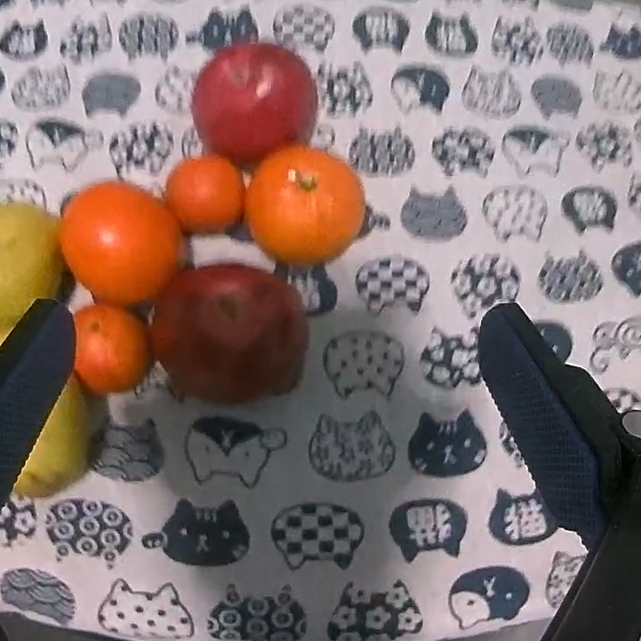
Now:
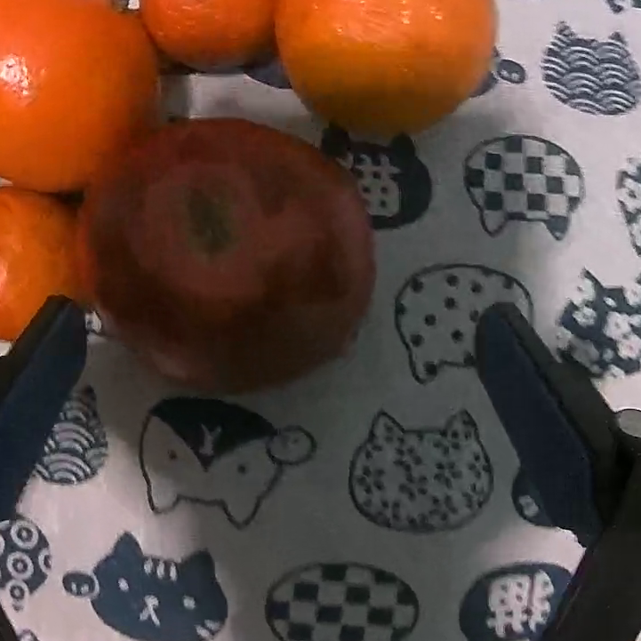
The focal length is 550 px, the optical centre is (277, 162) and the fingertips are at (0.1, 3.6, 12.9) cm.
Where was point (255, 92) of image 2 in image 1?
[236, 246]
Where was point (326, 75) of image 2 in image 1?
[274, 237]
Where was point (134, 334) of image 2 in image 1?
[186, 383]
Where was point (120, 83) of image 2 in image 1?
[165, 245]
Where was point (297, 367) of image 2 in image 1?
[273, 395]
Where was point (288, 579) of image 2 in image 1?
[282, 515]
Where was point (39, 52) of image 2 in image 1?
[127, 231]
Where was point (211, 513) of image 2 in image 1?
[232, 480]
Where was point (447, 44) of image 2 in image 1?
[336, 218]
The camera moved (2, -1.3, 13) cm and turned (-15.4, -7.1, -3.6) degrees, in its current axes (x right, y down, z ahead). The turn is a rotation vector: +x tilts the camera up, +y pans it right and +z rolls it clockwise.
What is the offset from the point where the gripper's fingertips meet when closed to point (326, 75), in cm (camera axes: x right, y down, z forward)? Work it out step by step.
Match in image 1: (274, 237)
Lens distortion: small
With the camera's turn undone = (274, 237) rotated by (15.4, 7.1, 3.6) degrees = (343, 90)
Disparity in x = 343 − 326 = 17 px
Pixels from centre = 343 − 277 = 66 px
Depth = (focal length × move right − pixels from centre × move ahead) / disparity = (550 × 2 − 66 × 13) / 17 = (1100 − 858) / 17 = 242 / 17 = 14.2 cm
Right of the camera = (x − centre x) × depth / focal length = (326 − 277) × 14.2 / 550 = 1.3 cm
Down from the camera = (y − centre y) × depth / focal length = (75 − 162) × 14.2 / 550 = -2.2 cm
Offset = (right, down, depth) − fingertips = (1.3, -2.2, 14.2) − (0.1, 3.6, 12.9) = (1.2, -5.8, 1.3) cm
Between the fingers? no
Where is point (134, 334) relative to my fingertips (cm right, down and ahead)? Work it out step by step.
Match in image 1: (186, 383)
Lens distortion: too large to triangulate
Depth by eye ≈ 11.3 cm
Right of the camera ≈ -3.1 cm
Down from the camera ≈ 3.7 cm
Offset = (right, down, depth) − fingertips = (-3.1, 3.7, 11.3) − (0.1, 3.6, 12.9) = (-3.2, 0.1, -1.6) cm
Between the fingers? maybe
